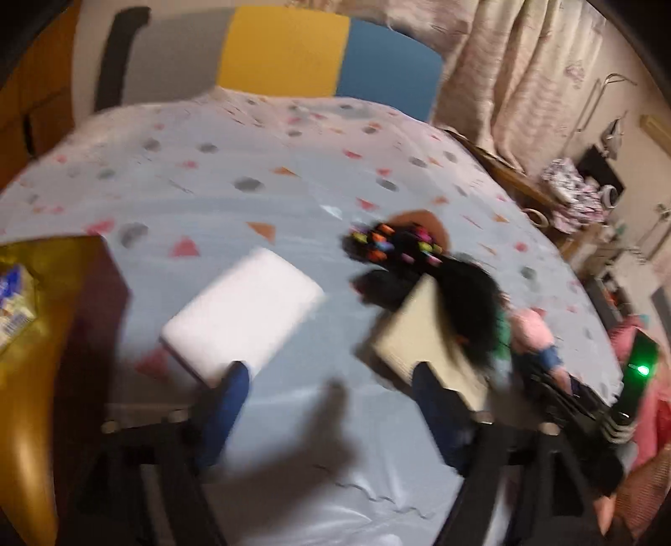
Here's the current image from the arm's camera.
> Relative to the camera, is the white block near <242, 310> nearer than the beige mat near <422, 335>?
Yes.
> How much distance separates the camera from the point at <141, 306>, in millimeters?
147mm.
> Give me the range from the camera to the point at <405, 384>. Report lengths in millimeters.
169mm.
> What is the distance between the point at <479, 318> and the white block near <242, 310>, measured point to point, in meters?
0.163m.
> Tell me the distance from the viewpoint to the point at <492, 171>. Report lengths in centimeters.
70.7cm.
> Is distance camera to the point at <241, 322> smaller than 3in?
No.
